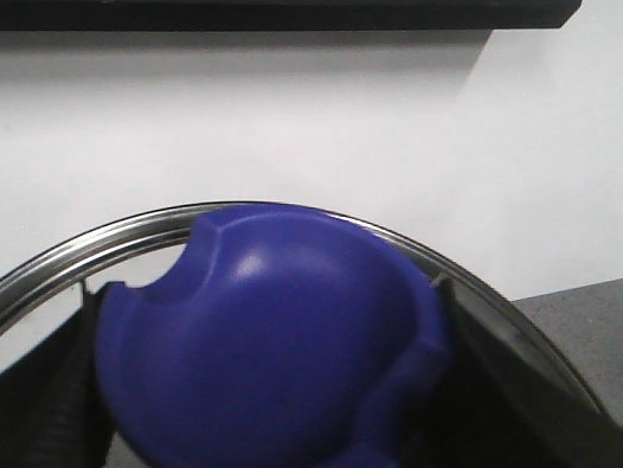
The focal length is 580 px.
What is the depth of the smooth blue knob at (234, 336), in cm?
9.7
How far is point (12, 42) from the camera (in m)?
0.350
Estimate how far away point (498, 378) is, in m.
0.089
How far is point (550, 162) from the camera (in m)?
0.545
